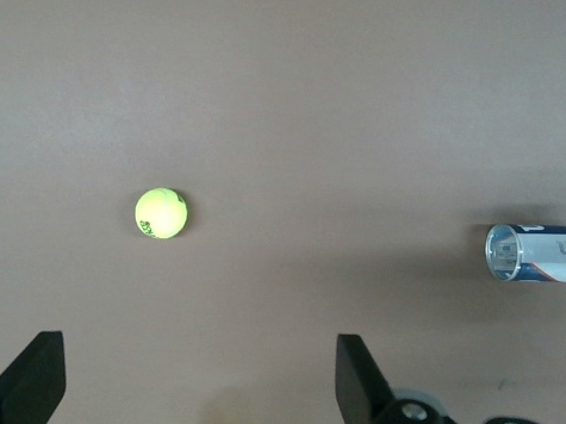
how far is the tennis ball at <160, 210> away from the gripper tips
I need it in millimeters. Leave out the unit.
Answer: 436
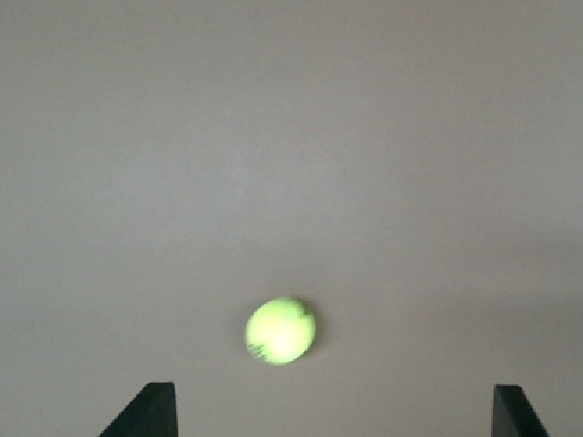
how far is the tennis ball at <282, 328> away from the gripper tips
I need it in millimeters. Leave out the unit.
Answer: 404
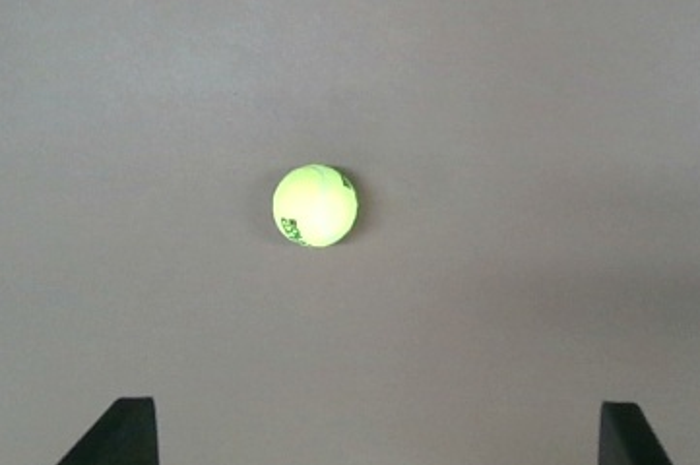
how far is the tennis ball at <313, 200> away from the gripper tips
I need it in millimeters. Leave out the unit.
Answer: 436
